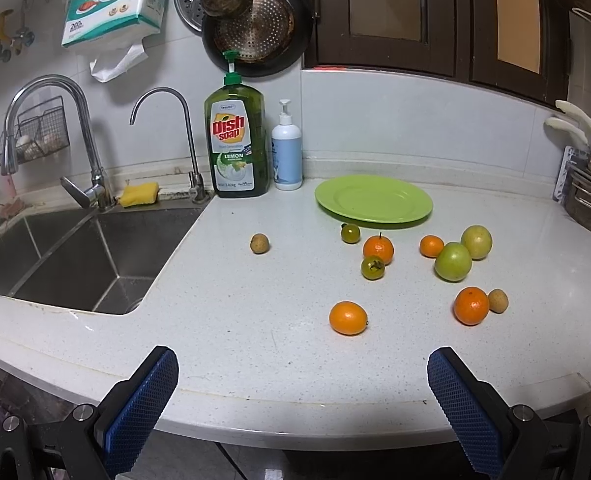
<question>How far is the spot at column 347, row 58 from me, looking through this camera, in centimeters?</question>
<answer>60.9</answer>
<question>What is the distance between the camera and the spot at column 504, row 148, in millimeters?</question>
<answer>605</answer>
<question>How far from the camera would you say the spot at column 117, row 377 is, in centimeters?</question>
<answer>24.4</answer>
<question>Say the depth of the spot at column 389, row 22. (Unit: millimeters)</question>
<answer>561</answer>
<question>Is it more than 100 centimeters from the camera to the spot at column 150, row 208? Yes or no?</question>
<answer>No</answer>
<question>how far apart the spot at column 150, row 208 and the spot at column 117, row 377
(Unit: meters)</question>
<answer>0.472</answer>
